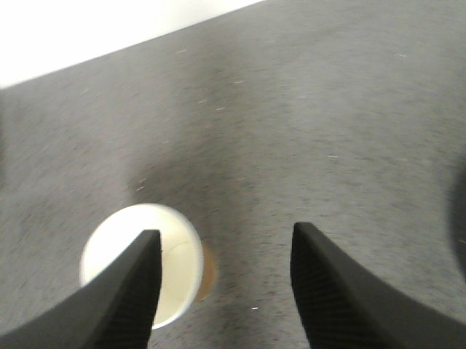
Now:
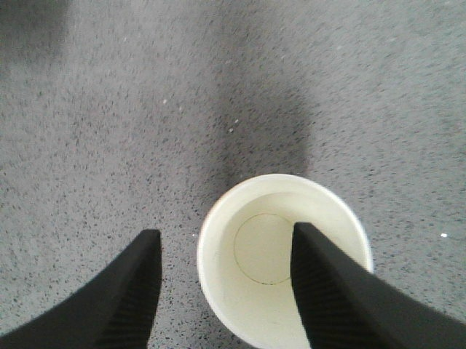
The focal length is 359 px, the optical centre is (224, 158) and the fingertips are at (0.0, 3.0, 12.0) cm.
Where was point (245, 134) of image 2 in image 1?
[151, 188]
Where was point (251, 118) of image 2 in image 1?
[153, 174]
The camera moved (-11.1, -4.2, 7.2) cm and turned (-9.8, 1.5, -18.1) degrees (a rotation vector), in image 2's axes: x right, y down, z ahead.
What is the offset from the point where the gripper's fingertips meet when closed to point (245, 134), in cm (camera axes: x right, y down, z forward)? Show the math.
In image 1: (151, 188)
Lens distortion: small
Corrected for the turn = (151, 188) rotated by (9.8, -1.5, 18.1) degrees = (145, 101)
Parallax in x = 145 - 245 = -100 px
Pixels from centre = 145 - 224 = -79 px
Depth = (focal length * move right - pixels from centre * move ahead) / parallax = (359 * (-11.1) - (-79) * 7.2) / (-100) = (-3984.9 - (-568.8)) / (-100) = -3416.1 / (-100) = 34.2 cm
Right of the camera = (x - centre x) * depth / focal length = (245 - 224) * 34.2 / 359 = 2.0 cm
Down from the camera = (y - centre y) * depth / focal length = (134 - 158) * 34.2 / 359 = -2.3 cm
From the fingertips = (right, down, depth) - fingertips = (2.0, -2.3, 34.2) - (0.0, 3.0, 12.0) = (2.0, -5.3, 22.2) cm
Between the fingers? no
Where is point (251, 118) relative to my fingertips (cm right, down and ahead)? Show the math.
In image 1: (153, 174)
Lens distortion: small
Corrected for the turn = (153, 174) rotated by (9.8, -1.5, 18.1) degrees = (151, 88)
Parallax in x = 151 - 251 = -100 px
Pixels from centre = 151 - 224 = -73 px
Depth = (focal length * move right - pixels from centre * move ahead) / parallax = (359 * (-11.1) - (-73) * 7.2) / (-100) = (-3984.9 - (-525.6)) / (-100) = -3459.3 / (-100) = 34.6 cm
Right of the camera = (x - centre x) * depth / focal length = (251 - 224) * 34.6 / 359 = 2.6 cm
Down from the camera = (y - centre y) * depth / focal length = (118 - 158) * 34.6 / 359 = -3.9 cm
From the fingertips = (right, down, depth) - fingertips = (2.6, -3.9, 34.6) - (0.0, 3.0, 12.0) = (2.6, -6.9, 22.6) cm
Between the fingers? no
